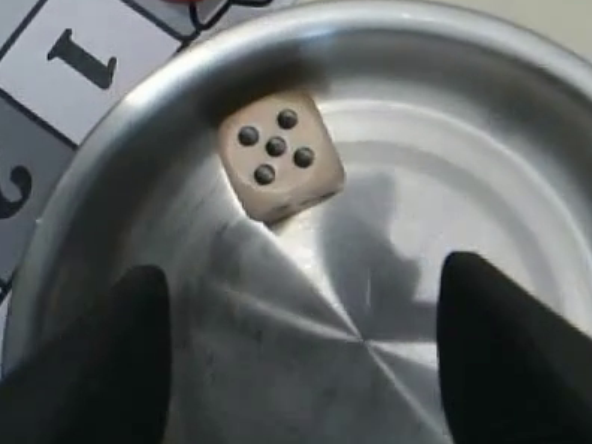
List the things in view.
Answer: Die, metal bowl, printed numbers, dark gripper fingers
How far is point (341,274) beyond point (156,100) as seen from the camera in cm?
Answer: 4.0 centimeters
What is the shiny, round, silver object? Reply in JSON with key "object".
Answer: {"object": "metal bowl"}
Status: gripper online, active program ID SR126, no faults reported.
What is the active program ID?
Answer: SR126
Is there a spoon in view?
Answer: No, there is no spoon in view.
